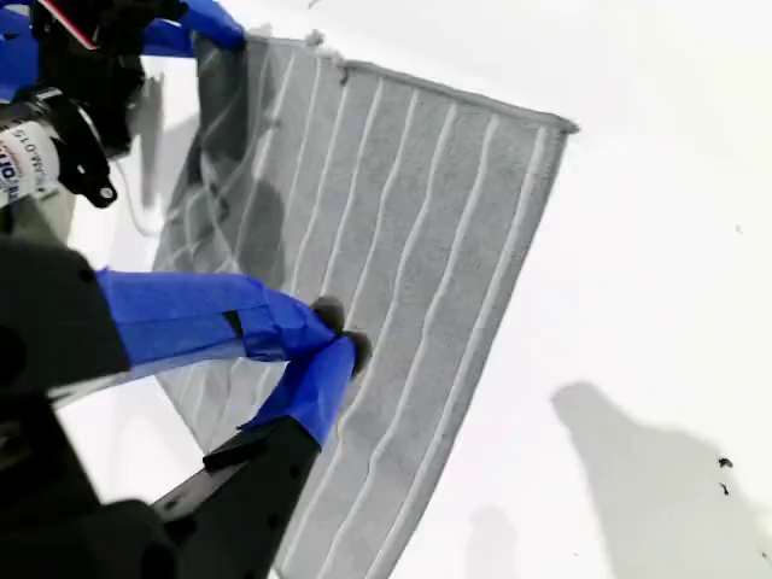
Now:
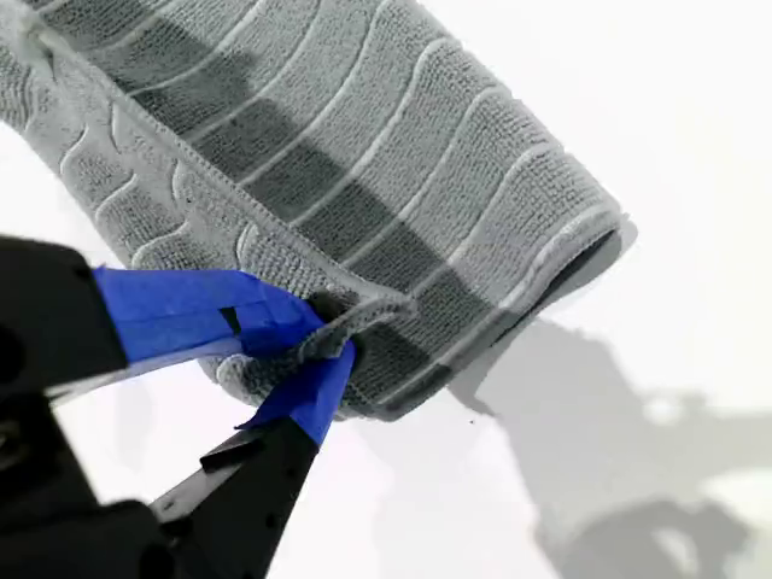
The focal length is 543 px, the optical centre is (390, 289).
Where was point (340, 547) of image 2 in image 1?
out of view
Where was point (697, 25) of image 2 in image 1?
[476, 426]
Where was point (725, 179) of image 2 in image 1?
[497, 528]
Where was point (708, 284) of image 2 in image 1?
out of view
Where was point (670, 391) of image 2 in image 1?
out of view
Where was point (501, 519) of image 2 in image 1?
out of view
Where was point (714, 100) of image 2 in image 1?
[487, 475]
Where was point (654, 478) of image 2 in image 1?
out of view
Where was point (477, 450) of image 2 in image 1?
out of view
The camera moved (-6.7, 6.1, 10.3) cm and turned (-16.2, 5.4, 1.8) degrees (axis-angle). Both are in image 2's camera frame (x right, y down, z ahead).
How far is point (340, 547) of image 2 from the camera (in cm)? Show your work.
Same point in image 1: out of view, so can't triangulate
Estimated depth ≈ 27.1 cm
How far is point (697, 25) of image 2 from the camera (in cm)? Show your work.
Same point in image 1: (476, 426)
Lens distortion: small
Without the rotation = (476, 426) rotated by (16.2, -5.4, -1.8) degrees = (424, 267)
Disparity in x = 424 - 697 = -273 px
Pixels from centre = 424 - 390 = 34 px
Depth = (focal length · move right - pixels from centre · move ahead) / disparity = (543 · (-6.7) - 34 · 10.3) / (-273) = (-3638.1 - 350.2) / (-273) = -3988.3 / (-273) = 14.6 cm
